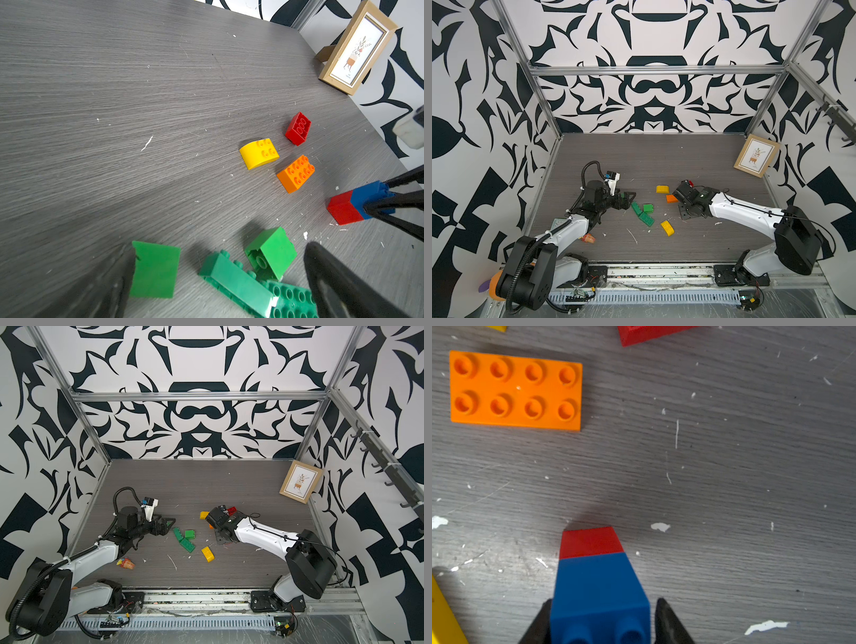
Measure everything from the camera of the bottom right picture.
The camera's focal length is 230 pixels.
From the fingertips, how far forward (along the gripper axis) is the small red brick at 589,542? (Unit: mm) That'd be 27 mm.
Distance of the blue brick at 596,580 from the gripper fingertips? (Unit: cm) 2.4 cm, roughly.
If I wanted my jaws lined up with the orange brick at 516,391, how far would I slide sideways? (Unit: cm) 4.6 cm to the left, approximately.
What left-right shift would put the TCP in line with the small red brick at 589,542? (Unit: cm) Roughly 1.1 cm to the left.
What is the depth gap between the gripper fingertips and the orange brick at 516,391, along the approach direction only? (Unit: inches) Around 2.0 in forward.
